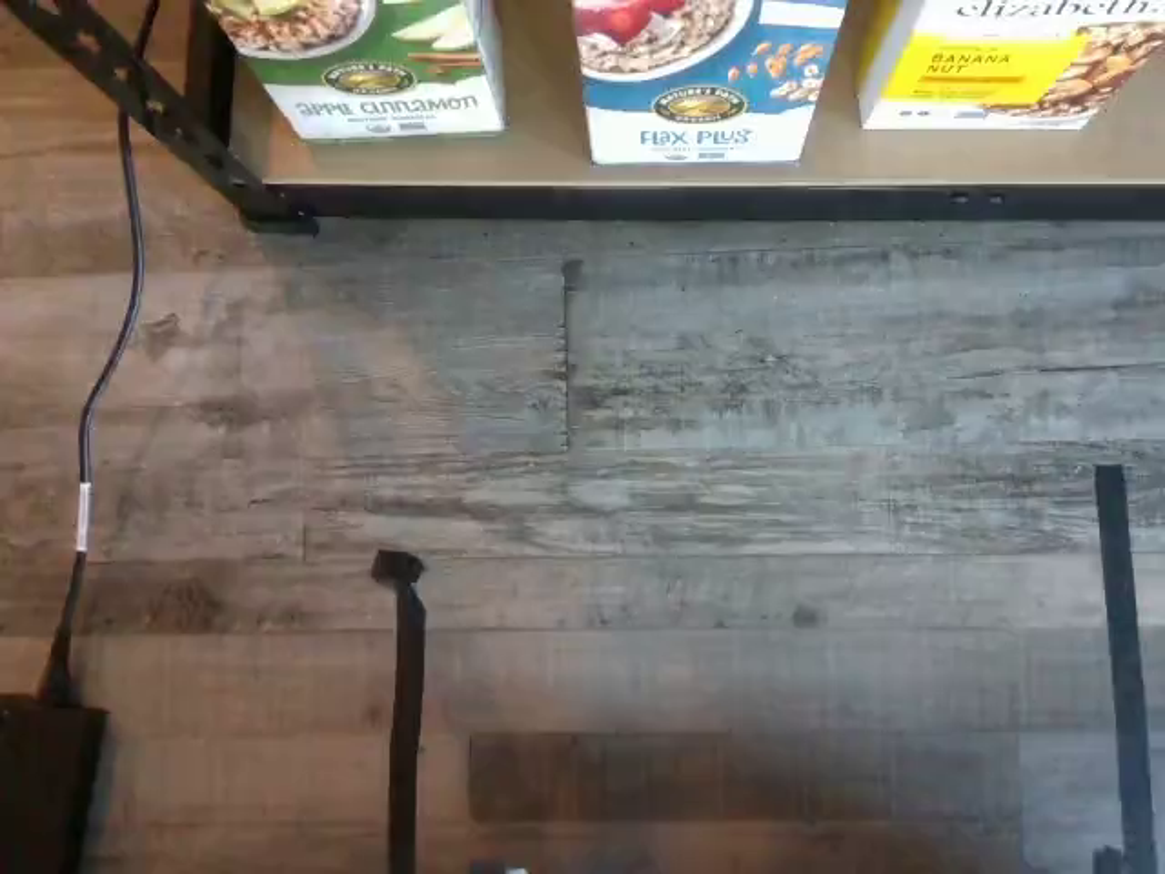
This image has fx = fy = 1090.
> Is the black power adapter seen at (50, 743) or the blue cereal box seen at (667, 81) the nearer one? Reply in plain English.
I'd say the blue cereal box.
